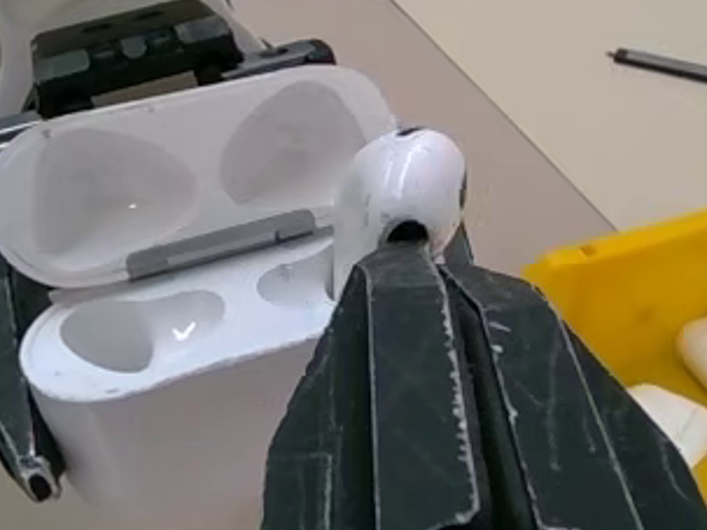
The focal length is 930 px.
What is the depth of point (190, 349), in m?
0.115
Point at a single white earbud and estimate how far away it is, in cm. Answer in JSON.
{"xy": [400, 192], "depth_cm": 11.4}
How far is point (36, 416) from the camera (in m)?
0.115
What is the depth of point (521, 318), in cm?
7.7
